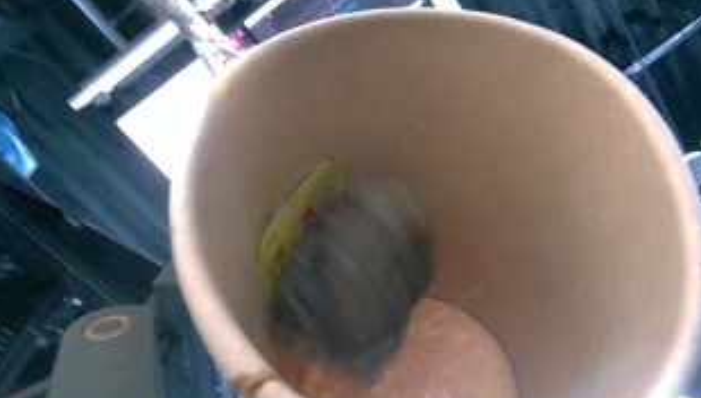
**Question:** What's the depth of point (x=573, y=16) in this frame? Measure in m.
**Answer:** 2.41

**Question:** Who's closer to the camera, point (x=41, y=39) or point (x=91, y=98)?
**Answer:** point (x=91, y=98)

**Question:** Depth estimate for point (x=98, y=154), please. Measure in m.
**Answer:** 2.07

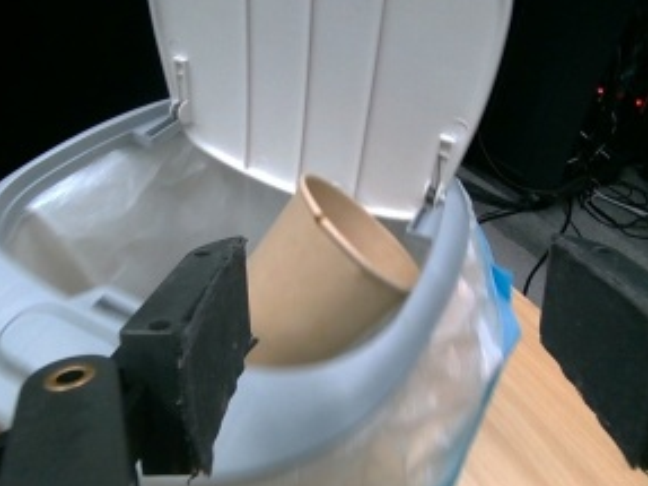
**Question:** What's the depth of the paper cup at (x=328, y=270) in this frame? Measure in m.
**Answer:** 0.18

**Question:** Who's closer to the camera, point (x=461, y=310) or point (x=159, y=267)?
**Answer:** point (x=461, y=310)

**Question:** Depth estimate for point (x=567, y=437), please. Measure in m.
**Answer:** 0.40

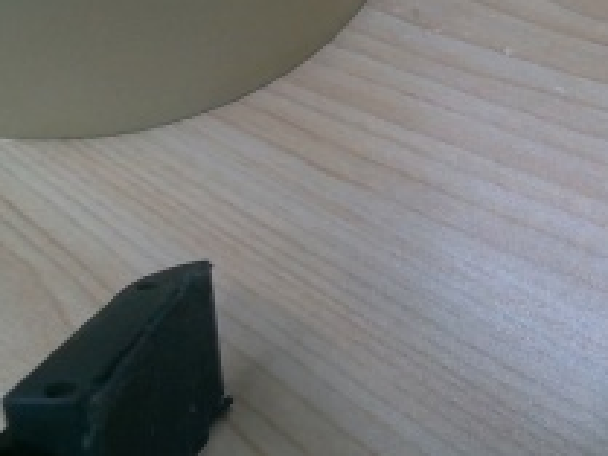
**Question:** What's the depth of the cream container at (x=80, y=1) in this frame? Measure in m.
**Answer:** 0.11

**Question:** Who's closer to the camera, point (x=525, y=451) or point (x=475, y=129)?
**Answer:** point (x=525, y=451)

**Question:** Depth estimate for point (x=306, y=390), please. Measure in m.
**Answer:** 0.10

